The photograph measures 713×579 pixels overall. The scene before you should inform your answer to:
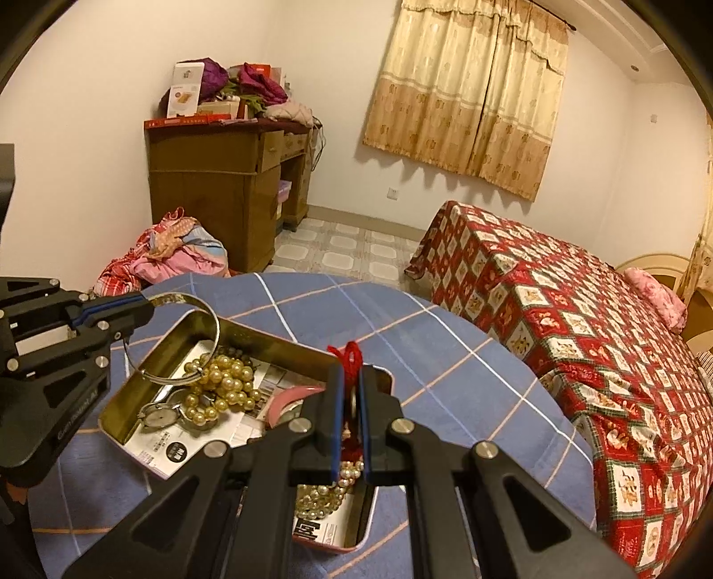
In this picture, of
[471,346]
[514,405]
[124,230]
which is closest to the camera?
[514,405]

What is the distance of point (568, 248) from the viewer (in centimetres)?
119.8

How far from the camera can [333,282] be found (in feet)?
1.25

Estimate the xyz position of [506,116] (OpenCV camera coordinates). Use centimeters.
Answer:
(121.3, -143.6, 145.5)

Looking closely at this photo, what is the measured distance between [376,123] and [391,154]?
282mm

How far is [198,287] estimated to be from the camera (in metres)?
0.32

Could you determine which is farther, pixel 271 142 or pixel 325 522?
pixel 271 142

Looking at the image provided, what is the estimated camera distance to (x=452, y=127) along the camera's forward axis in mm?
1614

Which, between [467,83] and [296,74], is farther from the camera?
[296,74]

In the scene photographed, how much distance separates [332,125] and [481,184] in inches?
50.77

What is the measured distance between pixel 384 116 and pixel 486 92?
0.85 meters

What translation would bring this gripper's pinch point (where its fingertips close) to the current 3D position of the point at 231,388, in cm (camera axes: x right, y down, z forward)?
(-9.2, 3.0, 6.4)

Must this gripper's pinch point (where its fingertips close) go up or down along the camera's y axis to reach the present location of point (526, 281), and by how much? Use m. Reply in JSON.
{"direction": "up", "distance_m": 0.094}

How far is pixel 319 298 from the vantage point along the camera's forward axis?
0.35m

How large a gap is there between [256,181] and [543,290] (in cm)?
108.5

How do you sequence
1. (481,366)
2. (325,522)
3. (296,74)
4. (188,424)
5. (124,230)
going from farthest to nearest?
(296,74) → (124,230) → (481,366) → (188,424) → (325,522)

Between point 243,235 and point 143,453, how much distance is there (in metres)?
1.09

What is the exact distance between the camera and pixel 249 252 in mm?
1176

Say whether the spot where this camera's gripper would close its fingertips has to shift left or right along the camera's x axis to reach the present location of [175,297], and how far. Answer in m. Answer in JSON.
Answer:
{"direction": "left", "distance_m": 0.120}

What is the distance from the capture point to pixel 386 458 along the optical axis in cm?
6.5

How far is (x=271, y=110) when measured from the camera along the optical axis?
1137mm

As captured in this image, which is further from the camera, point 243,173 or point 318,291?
point 243,173

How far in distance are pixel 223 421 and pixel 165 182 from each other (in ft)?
4.11

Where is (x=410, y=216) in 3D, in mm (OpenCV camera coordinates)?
(526, -735, 2188)

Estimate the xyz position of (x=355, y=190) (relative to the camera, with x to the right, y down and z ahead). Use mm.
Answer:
(61, -925, 2100)

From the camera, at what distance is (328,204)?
219.4cm

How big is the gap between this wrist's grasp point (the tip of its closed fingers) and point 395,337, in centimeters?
20.3
